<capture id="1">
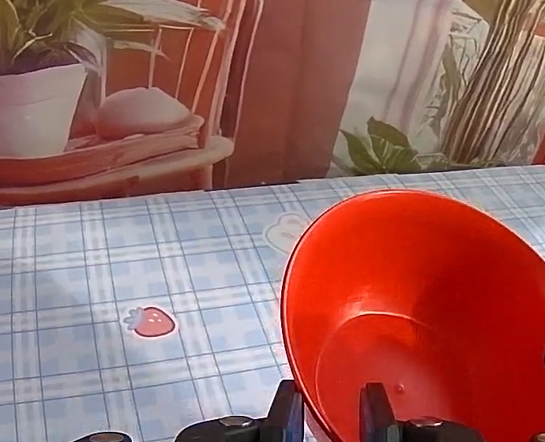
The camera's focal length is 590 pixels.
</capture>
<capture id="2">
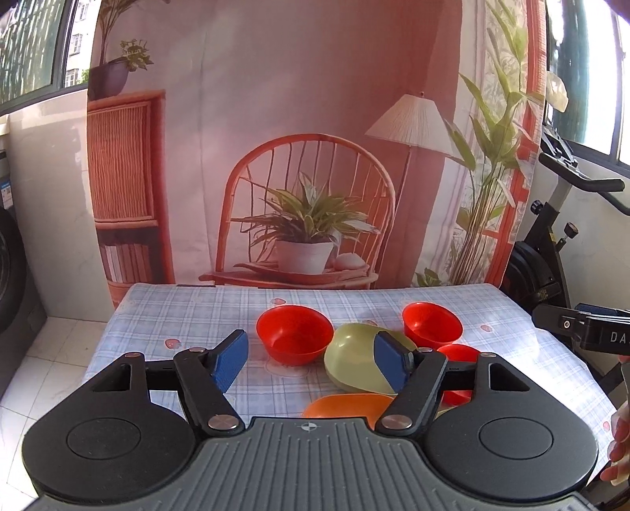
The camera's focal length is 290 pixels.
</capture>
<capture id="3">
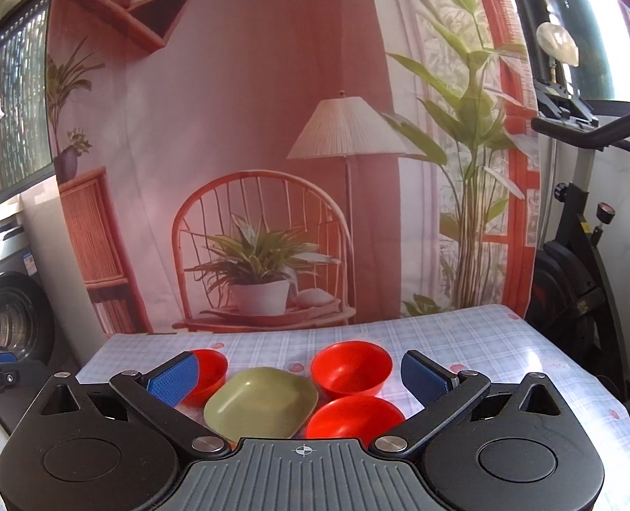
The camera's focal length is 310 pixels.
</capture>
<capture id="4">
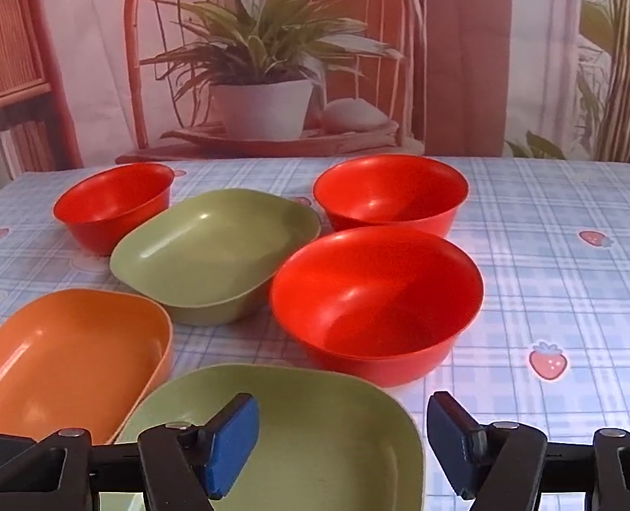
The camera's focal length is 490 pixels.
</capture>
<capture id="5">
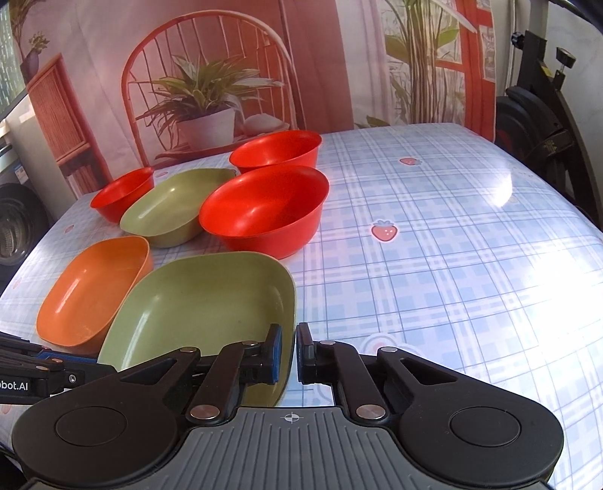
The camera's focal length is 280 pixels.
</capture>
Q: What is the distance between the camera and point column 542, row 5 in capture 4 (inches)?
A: 20.1 inches
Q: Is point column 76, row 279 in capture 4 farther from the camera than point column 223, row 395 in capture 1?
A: yes
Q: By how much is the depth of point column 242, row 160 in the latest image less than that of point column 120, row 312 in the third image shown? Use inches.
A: 14.8 inches
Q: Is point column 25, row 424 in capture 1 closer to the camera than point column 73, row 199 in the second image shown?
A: yes
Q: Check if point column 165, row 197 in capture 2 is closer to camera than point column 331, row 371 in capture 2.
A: no
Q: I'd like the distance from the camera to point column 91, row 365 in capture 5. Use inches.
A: 5.3 inches
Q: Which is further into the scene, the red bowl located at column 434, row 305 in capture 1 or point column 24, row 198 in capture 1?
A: point column 24, row 198 in capture 1
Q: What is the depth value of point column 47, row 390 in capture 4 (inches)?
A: 11.1 inches
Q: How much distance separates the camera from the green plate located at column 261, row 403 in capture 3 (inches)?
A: 16.7 inches
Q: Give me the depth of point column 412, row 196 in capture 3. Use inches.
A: 25.3 inches
